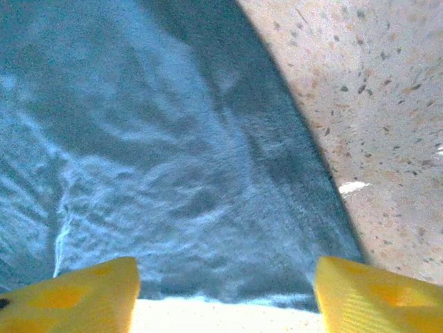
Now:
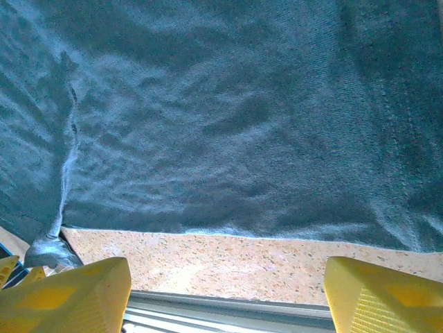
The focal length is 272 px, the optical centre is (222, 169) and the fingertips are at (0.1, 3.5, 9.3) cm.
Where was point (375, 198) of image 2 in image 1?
[309, 272]
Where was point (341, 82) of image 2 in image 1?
[261, 184]
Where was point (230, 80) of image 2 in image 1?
[183, 177]
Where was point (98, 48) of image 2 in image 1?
[83, 150]
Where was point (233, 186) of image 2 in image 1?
[198, 260]
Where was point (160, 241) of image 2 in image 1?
[144, 307]
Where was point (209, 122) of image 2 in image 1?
[172, 208]
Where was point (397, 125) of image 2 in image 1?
[308, 216]
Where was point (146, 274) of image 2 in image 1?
out of view
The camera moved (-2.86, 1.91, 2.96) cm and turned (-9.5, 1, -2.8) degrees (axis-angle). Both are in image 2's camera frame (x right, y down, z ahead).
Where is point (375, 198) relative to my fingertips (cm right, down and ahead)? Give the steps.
Same point in image 1: (309, 272)
Lens distortion: small
Corrected for the turn = (309, 272) rotated by (9.5, -1, 2.8) degrees = (296, 226)
Disparity in x = 296 - 375 = -79 px
Pixels from centre = 296 - 222 = 74 px
Depth = (focal length * move right - pixels from centre * move ahead) / disparity = (272 * (-2.86) - 74 * 2.96) / (-79) = (-777.92 - 219.04) / (-79) = -996.96 / (-79) = 12.6 cm
Right of the camera = (x - centre x) * depth / focal length = (375 - 222) * 12.6 / 272 = 7.1 cm
Down from the camera = (y - centre y) * depth / focal length = (198 - 169) * 12.6 / 272 = 1.3 cm
Offset = (right, down, depth) - fingertips = (7.1, 1.3, 12.6) - (0.1, 3.5, 9.3) = (7.0, -2.2, 3.3) cm
Would the fingertips close on that exact spot? no
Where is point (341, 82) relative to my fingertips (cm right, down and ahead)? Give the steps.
Same point in image 1: (261, 184)
Lens distortion: small
Corrected for the turn = (261, 184) rotated by (9.5, -1, 2.8) degrees = (257, 141)
Disparity in x = 257 - 341 = -84 px
Pixels from centre = 257 - 222 = 35 px
Depth = (focal length * move right - pixels from centre * move ahead) / disparity = (272 * (-2.86) - 35 * 2.96) / (-84) = (-777.92 - 103.6) / (-84) = -881.52 / (-84) = 10.5 cm
Right of the camera = (x - centre x) * depth / focal length = (341 - 222) * 10.5 / 272 = 4.6 cm
Down from the camera = (y - centre y) * depth / focal length = (82 - 169) * 10.5 / 272 = -3.4 cm
Offset = (right, down, depth) - fingertips = (4.6, -3.4, 10.5) - (0.1, 3.5, 9.3) = (4.5, -6.9, 1.2) cm
Would the fingertips close on that exact spot? no
